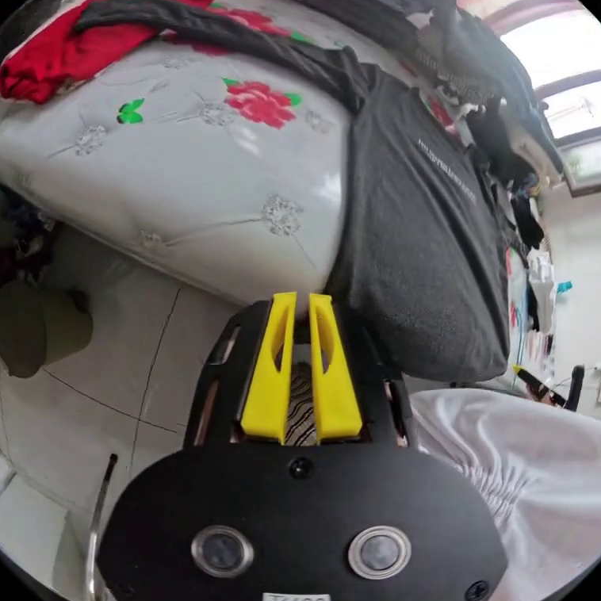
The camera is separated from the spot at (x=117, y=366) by 72 cm.
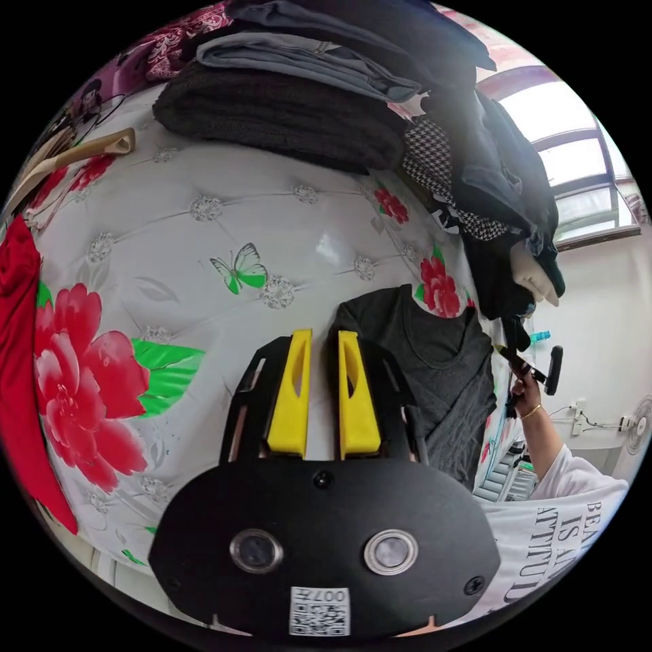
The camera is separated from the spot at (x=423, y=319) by 27 cm.
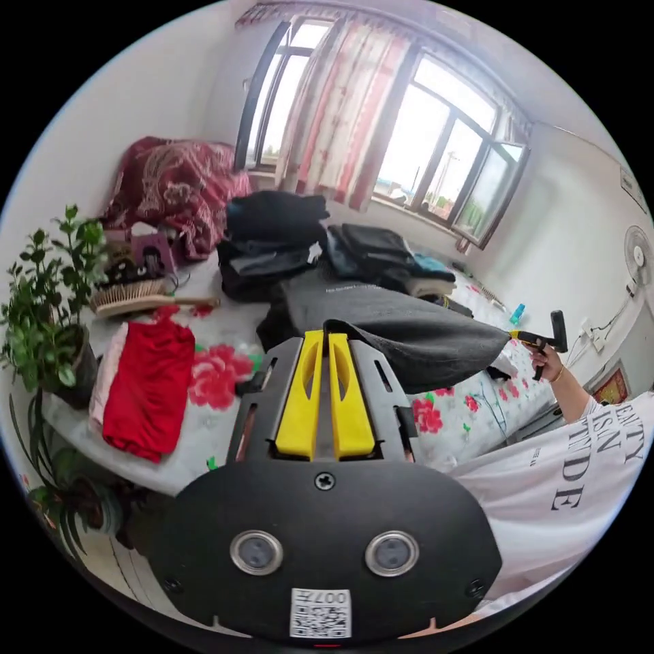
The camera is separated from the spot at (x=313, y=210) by 63 cm.
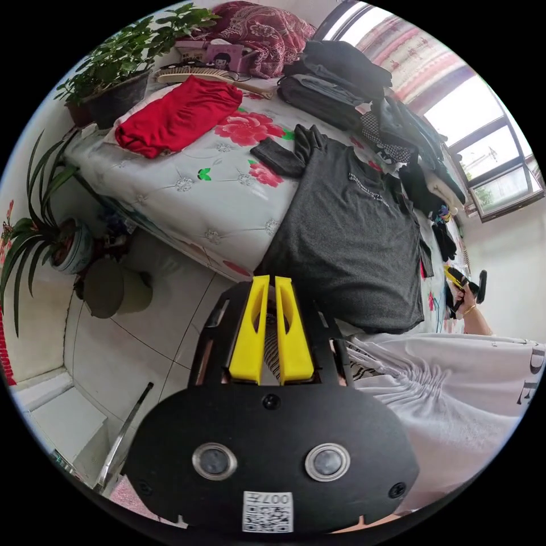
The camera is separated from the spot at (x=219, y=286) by 98 cm.
